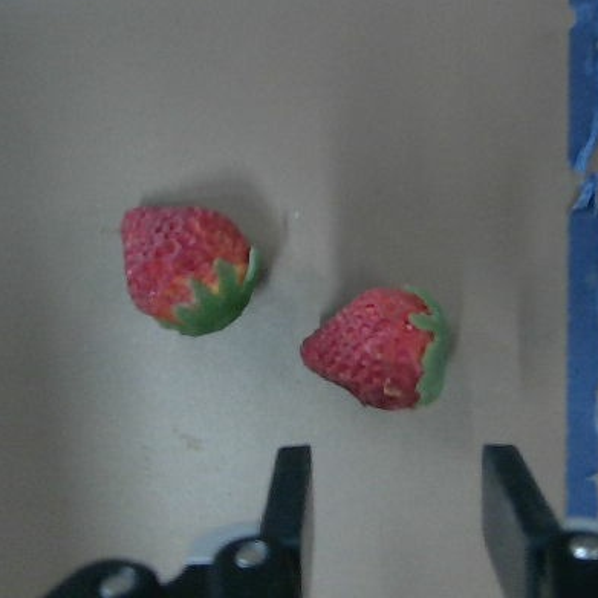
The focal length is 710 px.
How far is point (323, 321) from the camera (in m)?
0.194
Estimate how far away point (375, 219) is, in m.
0.190
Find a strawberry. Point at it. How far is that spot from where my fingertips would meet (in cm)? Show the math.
Where the fingertips would meet: pixel (397, 489), depth ≈ 16.0 cm
Strawberry: pixel (380, 349), depth ≈ 16.9 cm
Forward = object depth − fingertip depth = 16.9 − 16.0 = 0.9 cm
Right of the fingertips ≈ -0.3 cm
Down from the fingertips ≈ -3.0 cm
Total distance = √(forward² + right² + down²) = √(0.9² + (-0.3)² + (-3.0)²) = 3.1 cm
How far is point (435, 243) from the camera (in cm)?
19.0
